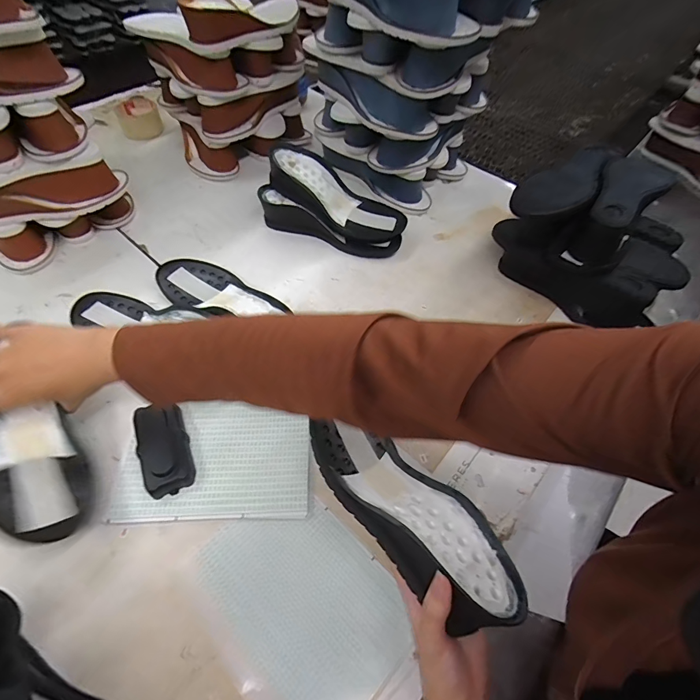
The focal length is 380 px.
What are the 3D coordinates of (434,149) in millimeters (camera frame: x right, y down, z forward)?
(154, -367, 703)

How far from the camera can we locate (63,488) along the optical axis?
382 mm

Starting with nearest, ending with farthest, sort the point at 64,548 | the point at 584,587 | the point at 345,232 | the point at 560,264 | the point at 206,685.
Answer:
the point at 584,587 < the point at 206,685 < the point at 64,548 < the point at 560,264 < the point at 345,232

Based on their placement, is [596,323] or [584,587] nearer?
[584,587]

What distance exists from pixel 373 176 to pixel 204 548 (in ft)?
2.145

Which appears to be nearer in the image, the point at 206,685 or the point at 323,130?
the point at 206,685

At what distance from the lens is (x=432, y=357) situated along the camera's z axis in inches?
10.15

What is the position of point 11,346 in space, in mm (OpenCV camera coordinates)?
(-315, -3, 358)

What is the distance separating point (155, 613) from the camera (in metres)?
0.355

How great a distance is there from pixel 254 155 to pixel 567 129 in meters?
0.803

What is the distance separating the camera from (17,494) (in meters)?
0.364

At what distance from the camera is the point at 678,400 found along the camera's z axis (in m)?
0.184

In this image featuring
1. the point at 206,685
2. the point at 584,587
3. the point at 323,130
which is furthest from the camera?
the point at 323,130

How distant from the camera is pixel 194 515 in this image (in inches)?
15.82

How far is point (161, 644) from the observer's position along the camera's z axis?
0.341 meters

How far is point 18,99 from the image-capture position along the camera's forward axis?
495 mm

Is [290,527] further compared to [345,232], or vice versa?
[345,232]

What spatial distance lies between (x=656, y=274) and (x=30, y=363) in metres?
0.767

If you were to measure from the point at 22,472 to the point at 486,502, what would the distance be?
0.478m

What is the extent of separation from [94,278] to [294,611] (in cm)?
55.6

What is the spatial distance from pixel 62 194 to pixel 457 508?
2.247ft

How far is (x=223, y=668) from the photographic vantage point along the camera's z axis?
33.4 cm

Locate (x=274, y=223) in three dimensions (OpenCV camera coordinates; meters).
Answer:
(-0.133, -0.222, 0.673)
